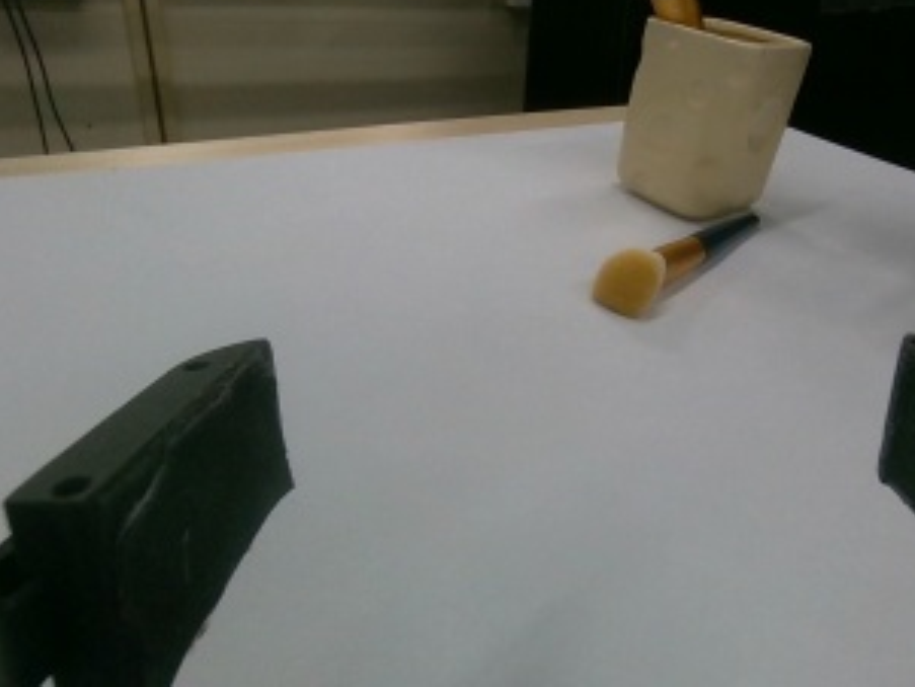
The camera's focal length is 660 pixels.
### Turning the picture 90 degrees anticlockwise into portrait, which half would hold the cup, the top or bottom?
Top.

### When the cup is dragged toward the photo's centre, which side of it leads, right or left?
Left.

